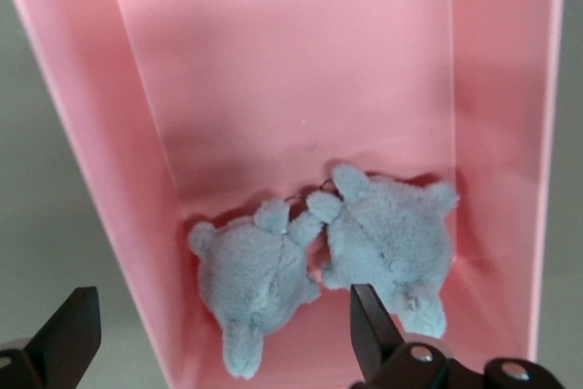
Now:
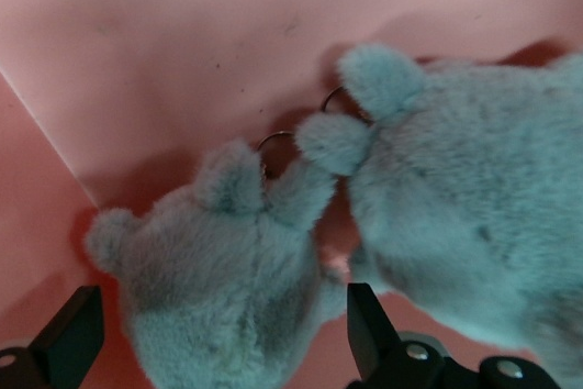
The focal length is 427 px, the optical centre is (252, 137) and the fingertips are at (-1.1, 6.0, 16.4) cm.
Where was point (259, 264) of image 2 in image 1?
[282, 258]
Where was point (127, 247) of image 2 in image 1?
[214, 242]
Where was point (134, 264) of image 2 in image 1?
[218, 251]
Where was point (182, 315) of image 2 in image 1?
[244, 276]
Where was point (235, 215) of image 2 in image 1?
[273, 234]
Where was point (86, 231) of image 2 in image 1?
[189, 231]
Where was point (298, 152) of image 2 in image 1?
[306, 208]
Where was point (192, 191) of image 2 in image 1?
[253, 219]
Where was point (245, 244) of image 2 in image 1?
[276, 248]
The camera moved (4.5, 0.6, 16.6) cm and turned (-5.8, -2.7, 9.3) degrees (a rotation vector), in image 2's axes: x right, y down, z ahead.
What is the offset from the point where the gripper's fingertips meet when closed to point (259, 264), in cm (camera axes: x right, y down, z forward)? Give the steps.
In image 1: (282, 258)
Lens distortion: small
With the camera's turn undone = (282, 258) rotated by (5.8, 2.7, -9.3) degrees = (317, 205)
Disparity in y = 205 - 264 = -59 px
Pixels from centre = 205 - 137 = 68 px
Depth = (focal length × move down - pixels from centre × move ahead) / disparity = (427 × 0.6 - 68 × 16.6) / (-59) = (256.2 - 1128.8) / (-59) = -872.6 / (-59) = 14.8 cm
Right of the camera = (x - centre x) × depth / focal length = (259 - 252) × 14.8 / 427 = 0.2 cm
Down from the camera = (y - centre y) × depth / focal length = (264 - 137) × 14.8 / 427 = 4.4 cm
From the fingertips = (right, down, depth) - fingertips = (0.2, 4.4, 14.8) - (-1.1, 6.0, 16.4) = (1.3, -1.6, -1.6) cm
Between the fingers? maybe
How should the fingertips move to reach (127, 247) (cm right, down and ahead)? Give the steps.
In image 1: (214, 242)
Lens distortion: small
With the camera's turn undone = (214, 242) rotated by (5.8, 2.7, -9.3) degrees = (248, 200)
Disparity in x = 248 - 127 = 121 px
Pixels from centre = 248 - 252 = -4 px
Depth = (focal length × move right - pixels from centre × move ahead) / disparity = (427 × 4.5 - (-4) × 16.6) / 121 = (1921.5 - (-66.4)) / 121 = 1987.9 / 121 = 16.4 cm
Right of the camera = (x - centre x) × depth / focal length = (127 - 252) × 16.4 / 427 = -4.8 cm
Down from the camera = (y - centre y) × depth / focal length = (247 - 137) × 16.4 / 427 = 4.2 cm
From the fingertips = (right, down, depth) - fingertips = (-4.8, 4.2, 16.4) - (-1.1, 6.0, 16.4) = (-3.7, -1.8, 0.0) cm
Between the fingers? maybe
